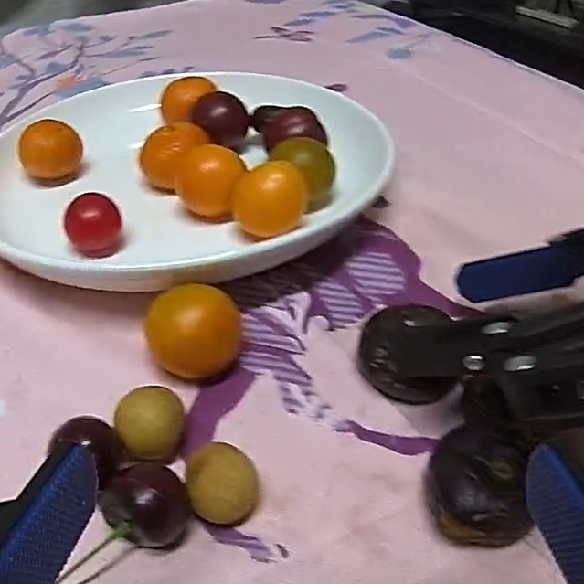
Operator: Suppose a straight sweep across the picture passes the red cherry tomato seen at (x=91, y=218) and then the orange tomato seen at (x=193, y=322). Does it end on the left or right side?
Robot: Right
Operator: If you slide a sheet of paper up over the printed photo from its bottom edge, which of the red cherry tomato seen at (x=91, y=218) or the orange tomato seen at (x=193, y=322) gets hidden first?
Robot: The orange tomato
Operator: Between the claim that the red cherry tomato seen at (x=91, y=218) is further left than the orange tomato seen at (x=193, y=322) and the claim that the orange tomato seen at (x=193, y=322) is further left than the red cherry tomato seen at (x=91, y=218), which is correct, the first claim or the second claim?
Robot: The first claim
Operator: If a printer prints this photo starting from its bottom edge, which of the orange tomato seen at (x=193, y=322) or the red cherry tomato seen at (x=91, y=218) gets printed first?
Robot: The orange tomato
